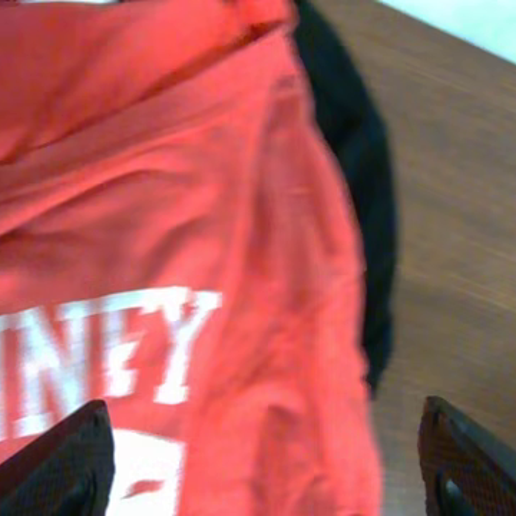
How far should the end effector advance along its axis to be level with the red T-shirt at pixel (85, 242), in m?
0.083
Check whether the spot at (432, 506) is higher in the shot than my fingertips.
no
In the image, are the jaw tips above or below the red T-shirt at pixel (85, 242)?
below
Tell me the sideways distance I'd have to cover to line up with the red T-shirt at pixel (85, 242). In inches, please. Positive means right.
-2.6
